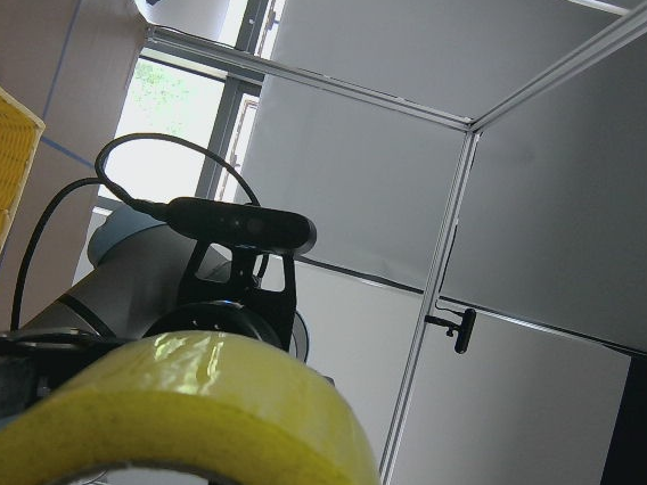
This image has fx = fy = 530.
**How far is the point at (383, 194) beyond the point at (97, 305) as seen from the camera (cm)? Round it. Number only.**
231

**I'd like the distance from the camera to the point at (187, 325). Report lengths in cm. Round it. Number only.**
27

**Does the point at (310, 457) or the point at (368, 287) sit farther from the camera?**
point at (368, 287)

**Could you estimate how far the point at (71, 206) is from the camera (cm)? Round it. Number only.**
118

